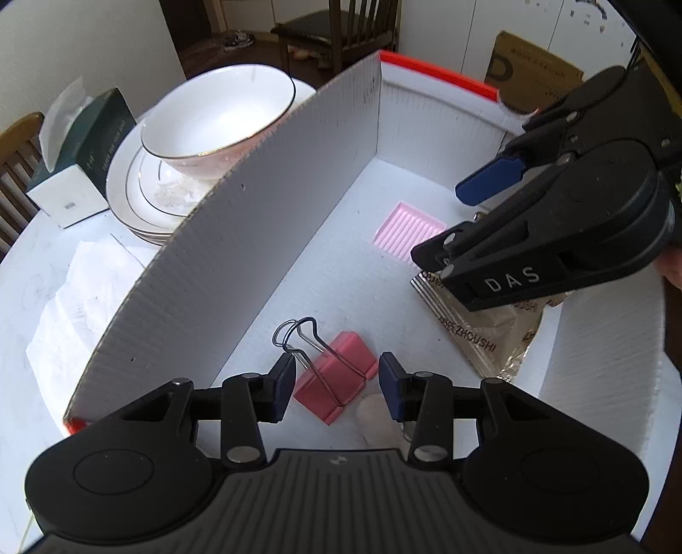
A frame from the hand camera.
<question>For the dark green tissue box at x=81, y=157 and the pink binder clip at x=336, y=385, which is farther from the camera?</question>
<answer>the dark green tissue box</answer>
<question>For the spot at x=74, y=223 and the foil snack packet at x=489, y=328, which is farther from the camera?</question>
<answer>the spot at x=74, y=223</answer>
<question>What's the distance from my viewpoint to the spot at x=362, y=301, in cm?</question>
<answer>approximately 21.6 cm</answer>
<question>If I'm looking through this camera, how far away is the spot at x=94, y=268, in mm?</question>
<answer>approximately 233 mm</answer>
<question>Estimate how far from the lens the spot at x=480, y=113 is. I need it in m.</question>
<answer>approximately 0.177 m</answer>
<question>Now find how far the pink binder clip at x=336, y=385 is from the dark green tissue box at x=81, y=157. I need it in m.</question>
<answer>approximately 0.299 m</answer>
